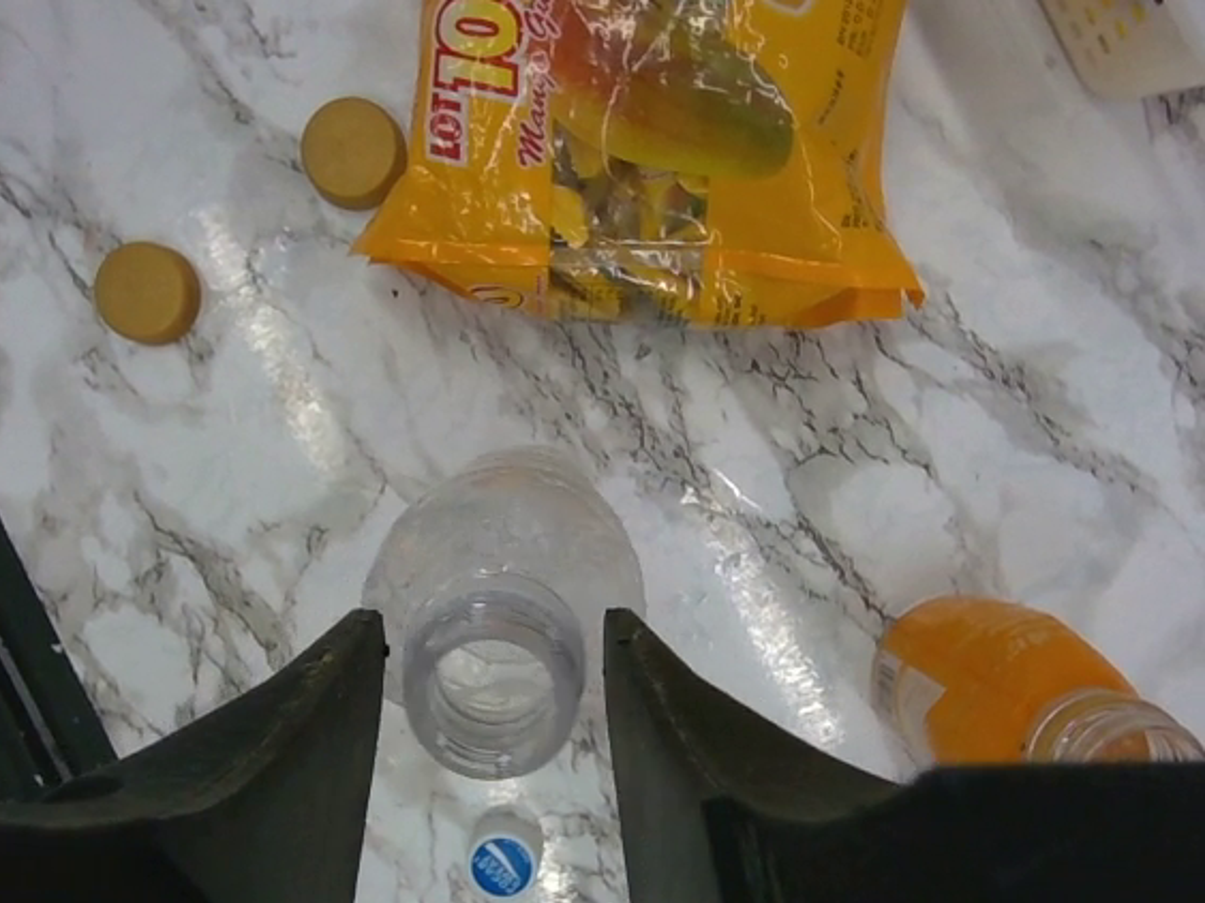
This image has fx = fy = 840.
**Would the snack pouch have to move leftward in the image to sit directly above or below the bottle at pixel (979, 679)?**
no

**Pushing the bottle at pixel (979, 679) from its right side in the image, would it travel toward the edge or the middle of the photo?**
the middle

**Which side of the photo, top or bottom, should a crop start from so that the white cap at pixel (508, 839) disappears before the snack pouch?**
bottom

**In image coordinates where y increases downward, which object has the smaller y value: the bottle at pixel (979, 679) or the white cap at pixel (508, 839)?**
the bottle

